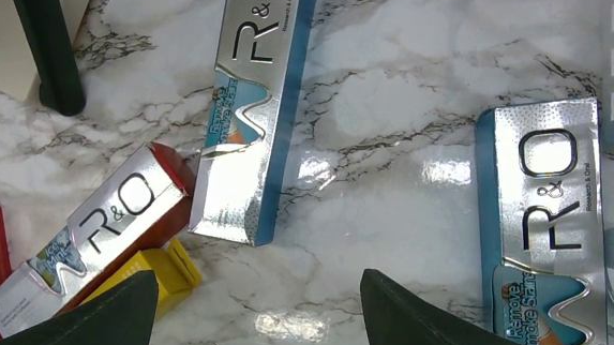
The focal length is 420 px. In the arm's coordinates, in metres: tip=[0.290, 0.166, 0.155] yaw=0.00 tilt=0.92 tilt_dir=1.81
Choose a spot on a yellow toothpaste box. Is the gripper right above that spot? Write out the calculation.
Yellow toothpaste box: pixel (177, 273)
Going straight down, the gripper lands at: (325, 255)
Offset right in the picture ≈ -0.102 m
Offset up in the picture ≈ -0.012 m
Picture right, in the arm's axes = (cos(yaw), sin(yaw)) = (cos(0.00), sin(0.00)) = (1.000, 0.000)
Picture up, in the arm's axes = (-sin(yaw), cos(yaw)) = (0.000, 1.000)
Move = offset right × picture right + offset up × picture up = -0.102 × (1.000, 0.000) + (-0.012) × (0.000, 1.000) = (-0.102, -0.012) m
Goal = tip + move = (0.290, 0.166) + (-0.102, -0.012) = (0.188, 0.154) m
Length of the move = √((-0.102)² + (-0.012)²) = 0.103 m
Lined up (within 0.02 m)? 0.103 ≥ 0.02, so no
